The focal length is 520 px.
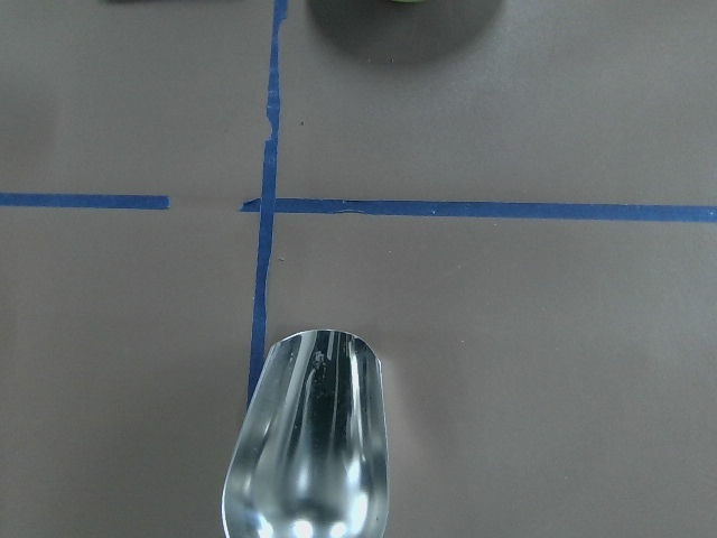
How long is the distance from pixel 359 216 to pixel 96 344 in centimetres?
20.8

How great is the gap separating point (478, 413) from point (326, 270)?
136 millimetres

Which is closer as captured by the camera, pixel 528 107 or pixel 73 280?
pixel 528 107

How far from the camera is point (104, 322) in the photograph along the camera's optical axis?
1.215 feet

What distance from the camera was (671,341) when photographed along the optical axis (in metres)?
0.321

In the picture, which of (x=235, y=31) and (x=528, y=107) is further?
(x=235, y=31)

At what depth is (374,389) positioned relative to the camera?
0.339 meters

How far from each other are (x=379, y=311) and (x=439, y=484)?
4.64 inches

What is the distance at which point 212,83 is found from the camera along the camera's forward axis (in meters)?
0.371

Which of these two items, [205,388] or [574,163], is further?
[205,388]

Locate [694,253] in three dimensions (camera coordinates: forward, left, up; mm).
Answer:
(323, -208, 8)

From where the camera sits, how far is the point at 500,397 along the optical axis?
13.06 inches

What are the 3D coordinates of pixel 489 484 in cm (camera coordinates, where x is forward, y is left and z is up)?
(32.9, -8.2, -13.8)

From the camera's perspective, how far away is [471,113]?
34.6 centimetres

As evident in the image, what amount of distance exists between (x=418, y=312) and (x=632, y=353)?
135mm

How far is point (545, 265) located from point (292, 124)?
0.194 m

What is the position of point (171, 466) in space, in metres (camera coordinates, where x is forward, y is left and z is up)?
(0.357, 0.129, -0.137)

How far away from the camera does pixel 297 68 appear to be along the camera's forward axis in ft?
1.193

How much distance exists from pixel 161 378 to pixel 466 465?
0.704 feet

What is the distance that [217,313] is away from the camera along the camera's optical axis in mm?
360

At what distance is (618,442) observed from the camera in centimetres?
32.1
